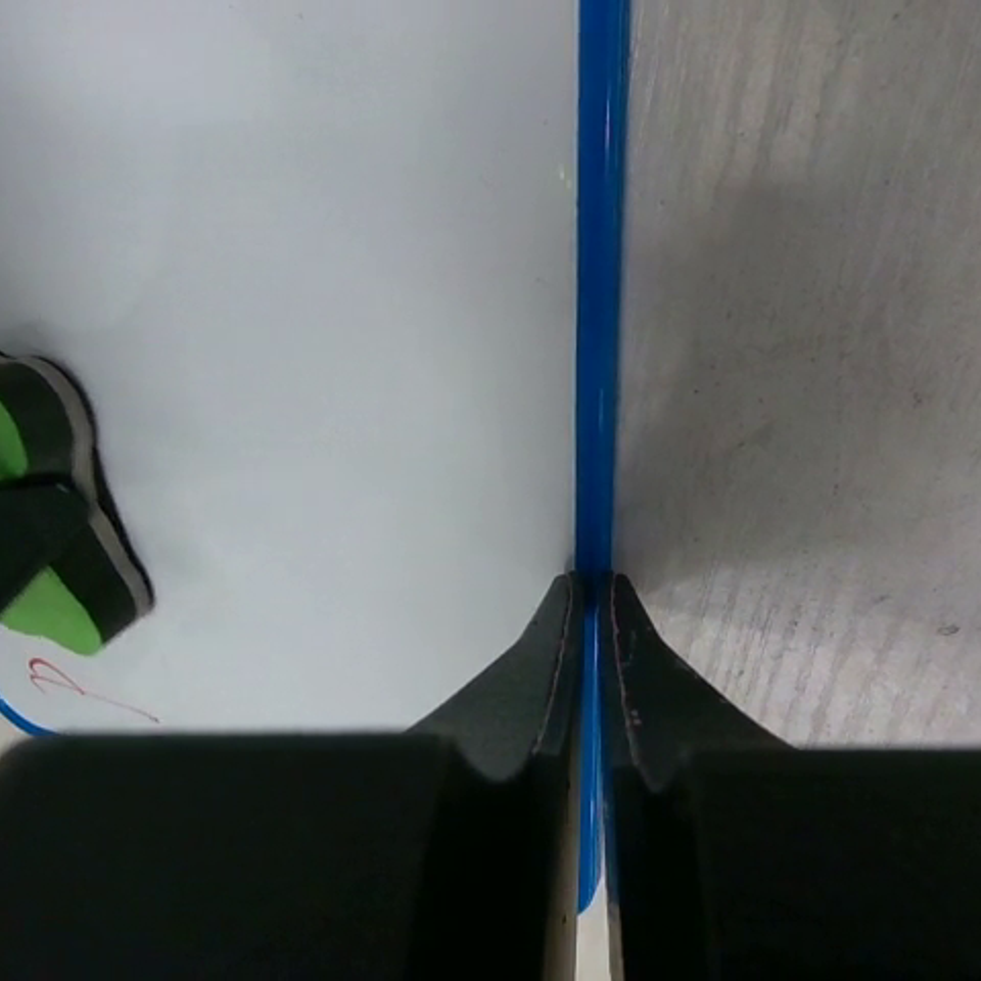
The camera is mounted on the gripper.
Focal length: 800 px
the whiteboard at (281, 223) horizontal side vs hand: Left
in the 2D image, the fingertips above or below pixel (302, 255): Below
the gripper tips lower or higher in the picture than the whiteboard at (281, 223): Lower
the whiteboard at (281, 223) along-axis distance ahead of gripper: 0.05 meters
